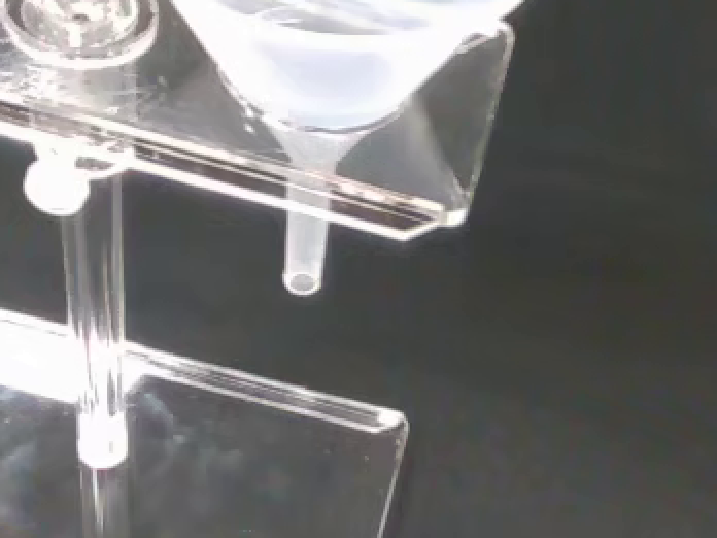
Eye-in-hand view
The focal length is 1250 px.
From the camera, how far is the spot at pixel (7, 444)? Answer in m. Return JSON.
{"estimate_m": 0.436}
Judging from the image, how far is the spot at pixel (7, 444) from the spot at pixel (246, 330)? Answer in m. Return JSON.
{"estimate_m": 0.098}
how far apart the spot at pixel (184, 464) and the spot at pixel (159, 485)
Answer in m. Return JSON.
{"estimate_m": 0.012}
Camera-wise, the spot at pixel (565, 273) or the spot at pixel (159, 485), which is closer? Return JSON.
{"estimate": "spot at pixel (159, 485)"}
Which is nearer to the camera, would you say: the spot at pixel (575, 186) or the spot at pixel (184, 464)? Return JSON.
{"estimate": "spot at pixel (184, 464)"}
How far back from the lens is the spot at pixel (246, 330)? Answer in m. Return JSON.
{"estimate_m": 0.487}
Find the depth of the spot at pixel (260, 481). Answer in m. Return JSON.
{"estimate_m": 0.439}
